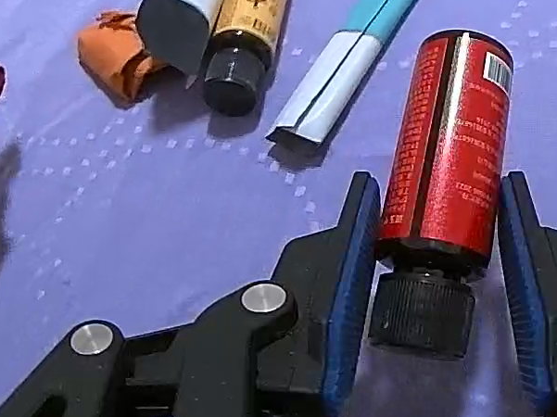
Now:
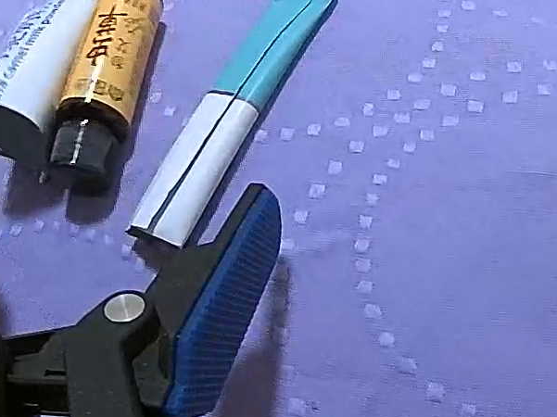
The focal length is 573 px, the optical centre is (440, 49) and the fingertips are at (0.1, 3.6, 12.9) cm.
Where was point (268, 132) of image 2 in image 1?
[388, 63]
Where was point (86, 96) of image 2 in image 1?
[242, 29]
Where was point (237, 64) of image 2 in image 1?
[361, 11]
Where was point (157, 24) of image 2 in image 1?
out of view
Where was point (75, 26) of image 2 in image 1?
out of view
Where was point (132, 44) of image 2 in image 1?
out of view
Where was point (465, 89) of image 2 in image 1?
[546, 32]
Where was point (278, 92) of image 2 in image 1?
[395, 33]
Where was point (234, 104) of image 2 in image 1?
[363, 38]
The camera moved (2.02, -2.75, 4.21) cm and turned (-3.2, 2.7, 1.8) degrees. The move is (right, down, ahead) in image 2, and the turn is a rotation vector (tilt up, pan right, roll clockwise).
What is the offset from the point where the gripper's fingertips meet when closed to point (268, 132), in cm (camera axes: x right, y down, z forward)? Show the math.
Same point in image 1: (388, 63)
Lens distortion: small
Corrected for the turn = (388, 63) rotated by (3.2, -2.7, -1.8) degrees = (361, 33)
Disparity in y = 33 - 132 = -99 px
Pixels from centre = 33 - 49 = -16 px
Depth = (focal length * move down - pixels from centre * move ahead) / disparity = (573 * (-2.75) - (-16) * 4.21) / (-99) = (-1575.75 - (-67.36)) / (-99) = -1508.39 / (-99) = 15.2 cm
Right of the camera ≈ -4.8 cm
Down from the camera ≈ 2.3 cm
Offset = (right, down, depth) - fingertips = (-4.8, 2.3, 15.2) - (0.1, 3.6, 12.9) = (-4.9, -1.3, 2.3) cm
Between the fingers? no
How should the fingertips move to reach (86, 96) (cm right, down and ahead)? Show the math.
Same point in image 1: (242, 29)
Lens distortion: too large to triangulate
Estimated depth ≈ 13.8 cm
Right of the camera ≈ -9.9 cm
Down from the camera ≈ 1.3 cm
Offset = (right, down, depth) - fingertips = (-9.9, 1.3, 13.8) - (0.1, 3.6, 12.9) = (-10.0, -2.3, 0.9) cm
Between the fingers? no
